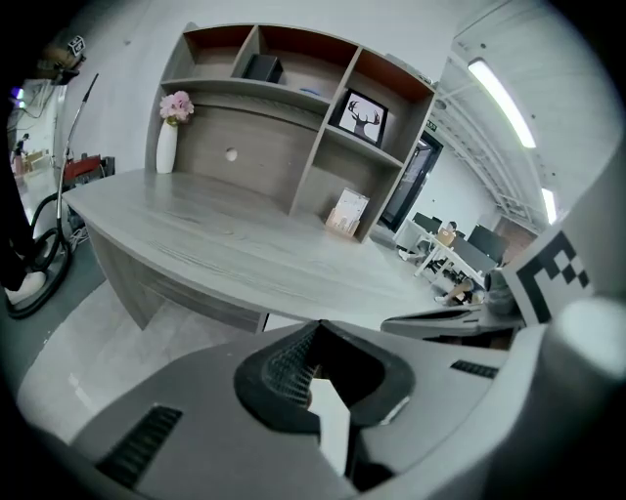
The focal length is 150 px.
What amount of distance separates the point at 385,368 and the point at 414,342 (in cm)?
3.1

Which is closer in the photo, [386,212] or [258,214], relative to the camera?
[258,214]

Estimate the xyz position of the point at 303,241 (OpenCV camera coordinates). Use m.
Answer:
(-0.028, -0.017, 0.339)

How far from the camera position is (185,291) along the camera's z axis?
49.9 cm

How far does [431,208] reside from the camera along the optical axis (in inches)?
115.28

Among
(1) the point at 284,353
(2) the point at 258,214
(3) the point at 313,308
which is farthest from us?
(2) the point at 258,214

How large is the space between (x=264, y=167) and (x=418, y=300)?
224.3cm

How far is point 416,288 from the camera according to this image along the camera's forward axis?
2.007 meters

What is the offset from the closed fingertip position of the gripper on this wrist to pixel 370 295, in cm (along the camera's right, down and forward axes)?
(9.5, 3.5, 15.5)

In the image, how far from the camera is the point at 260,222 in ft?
1.108

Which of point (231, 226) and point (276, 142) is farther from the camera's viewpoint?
point (276, 142)

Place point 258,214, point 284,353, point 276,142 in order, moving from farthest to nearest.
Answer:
point 276,142, point 258,214, point 284,353

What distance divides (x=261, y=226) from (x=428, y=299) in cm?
253.4

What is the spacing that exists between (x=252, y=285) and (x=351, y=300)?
0.156 metres

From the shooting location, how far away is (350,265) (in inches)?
13.18

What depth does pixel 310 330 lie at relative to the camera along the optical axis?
9.2cm

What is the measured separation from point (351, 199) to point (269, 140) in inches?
13.99

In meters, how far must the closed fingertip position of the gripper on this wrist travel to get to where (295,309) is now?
0.082

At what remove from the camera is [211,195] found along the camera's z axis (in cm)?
35.9

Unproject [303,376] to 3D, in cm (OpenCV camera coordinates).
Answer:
(-0.8, 8.3, 7.9)

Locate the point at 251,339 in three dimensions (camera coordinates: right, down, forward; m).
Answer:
(-0.037, 0.053, 0.075)

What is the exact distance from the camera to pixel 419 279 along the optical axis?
2.336m

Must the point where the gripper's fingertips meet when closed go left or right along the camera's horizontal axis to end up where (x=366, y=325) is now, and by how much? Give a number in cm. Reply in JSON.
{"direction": "right", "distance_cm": 6.7}

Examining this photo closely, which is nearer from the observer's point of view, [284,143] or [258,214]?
[258,214]

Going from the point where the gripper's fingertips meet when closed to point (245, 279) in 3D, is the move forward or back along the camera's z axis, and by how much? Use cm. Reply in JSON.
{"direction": "forward", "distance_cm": 7.7}

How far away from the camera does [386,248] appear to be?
3.029 meters

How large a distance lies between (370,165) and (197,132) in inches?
26.71
